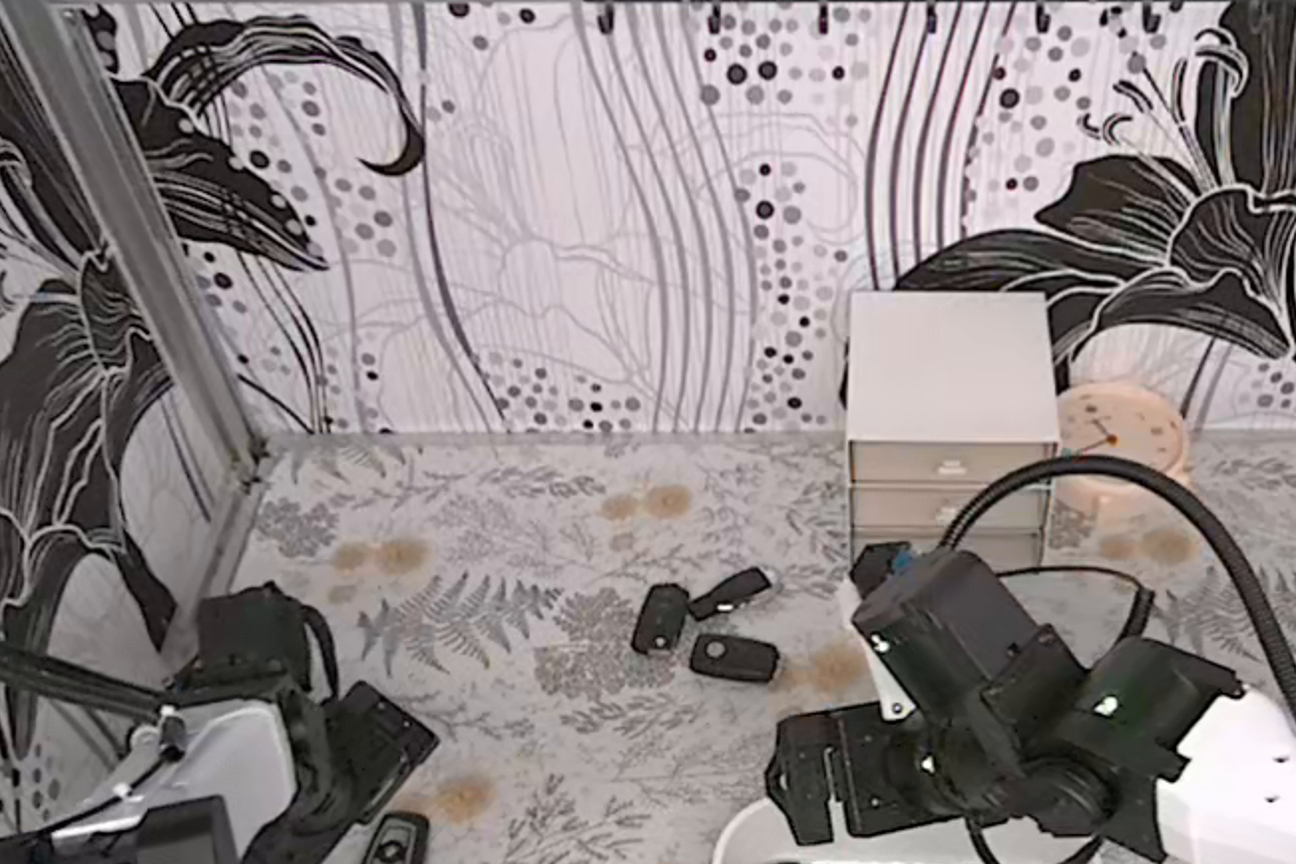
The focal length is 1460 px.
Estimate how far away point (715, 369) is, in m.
1.222
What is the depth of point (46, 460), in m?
0.991
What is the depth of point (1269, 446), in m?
1.239
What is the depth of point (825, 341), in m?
1.202
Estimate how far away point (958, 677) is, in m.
0.641
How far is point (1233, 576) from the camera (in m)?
0.622
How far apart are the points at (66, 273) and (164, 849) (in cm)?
66.7
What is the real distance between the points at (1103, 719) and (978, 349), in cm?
56.4
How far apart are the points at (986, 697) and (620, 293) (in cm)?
65.6
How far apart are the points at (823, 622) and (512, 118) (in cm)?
43.1
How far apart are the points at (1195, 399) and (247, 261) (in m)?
0.777
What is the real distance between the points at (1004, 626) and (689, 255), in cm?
60.3
